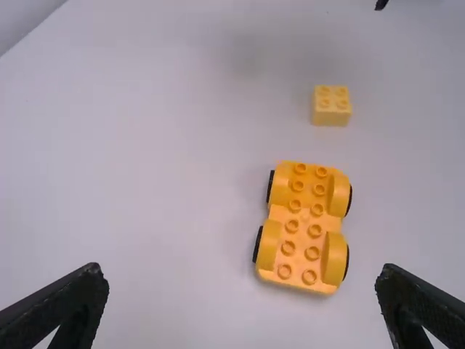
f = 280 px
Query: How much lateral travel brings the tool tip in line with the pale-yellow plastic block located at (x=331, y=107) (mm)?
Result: 84 millimetres to the right
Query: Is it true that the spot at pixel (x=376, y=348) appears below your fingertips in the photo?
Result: yes
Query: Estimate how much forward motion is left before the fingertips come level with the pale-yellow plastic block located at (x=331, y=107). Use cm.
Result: 18.9 centimetres
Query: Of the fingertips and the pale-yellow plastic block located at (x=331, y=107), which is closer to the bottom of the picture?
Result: the fingertips
